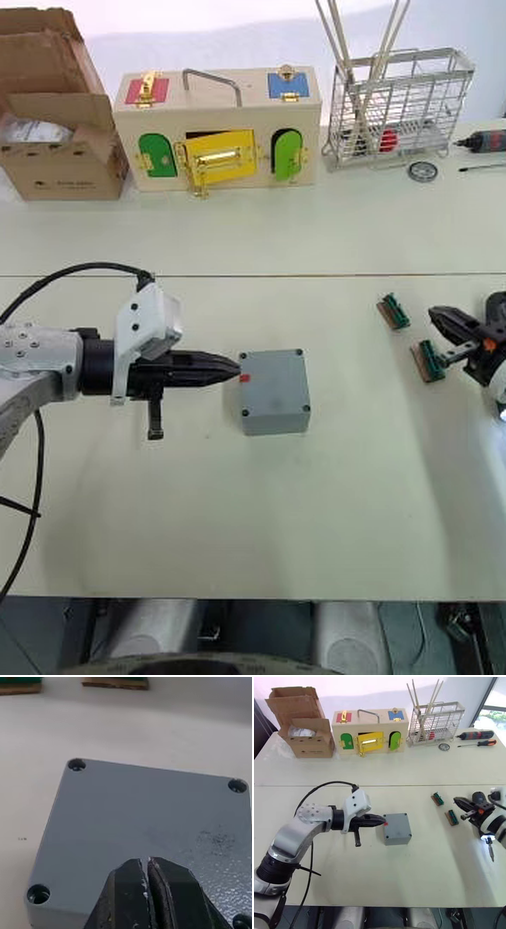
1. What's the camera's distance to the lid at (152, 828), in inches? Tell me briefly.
Looks like 5.6 in.
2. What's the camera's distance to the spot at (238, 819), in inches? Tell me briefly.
Looks like 5.8 in.
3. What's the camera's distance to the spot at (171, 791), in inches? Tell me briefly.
Looks like 6.1 in.
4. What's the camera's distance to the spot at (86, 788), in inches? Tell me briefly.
Looks like 6.1 in.
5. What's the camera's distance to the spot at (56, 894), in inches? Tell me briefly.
Looks like 4.8 in.
